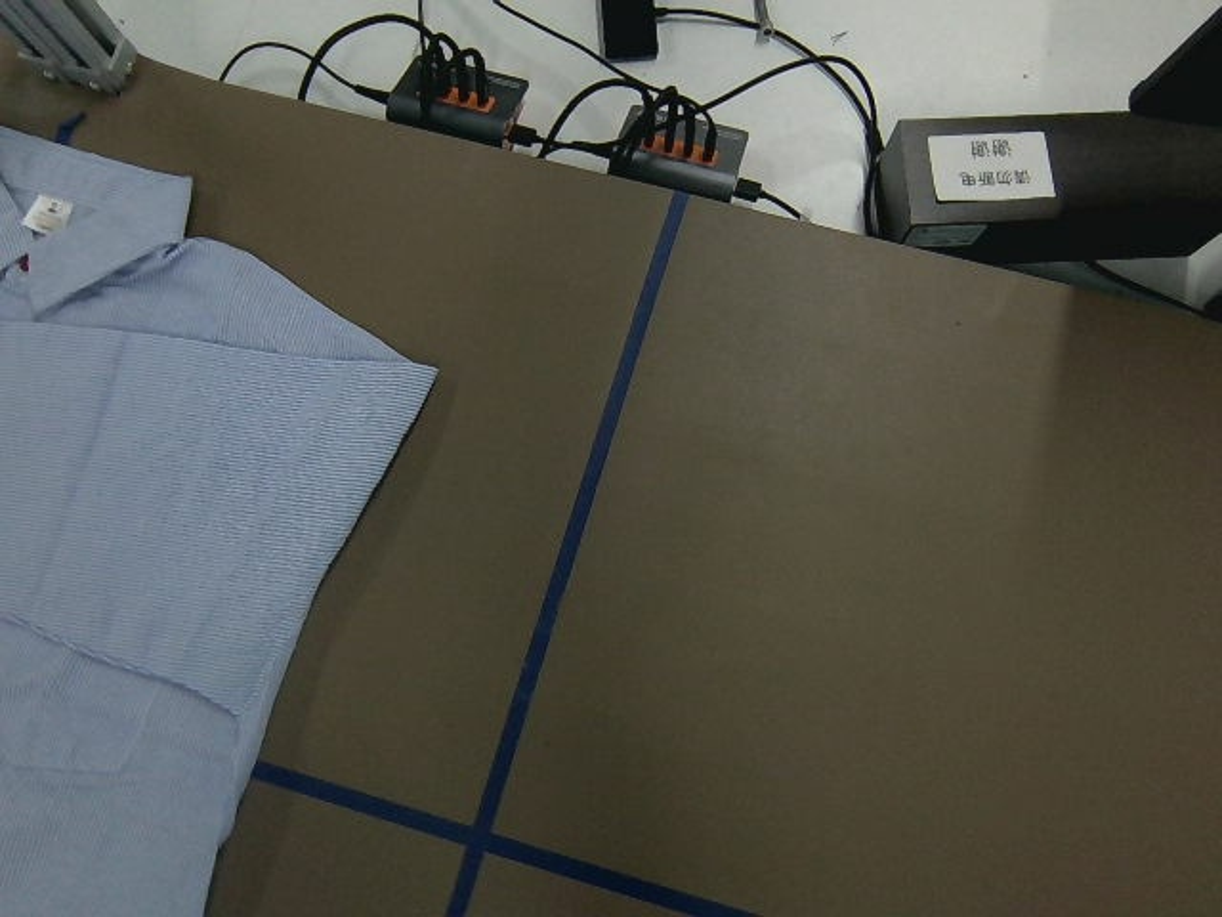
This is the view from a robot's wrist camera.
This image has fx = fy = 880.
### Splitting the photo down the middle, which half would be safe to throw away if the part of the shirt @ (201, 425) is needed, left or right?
Right

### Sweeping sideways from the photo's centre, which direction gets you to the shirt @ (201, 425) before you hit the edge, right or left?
Left

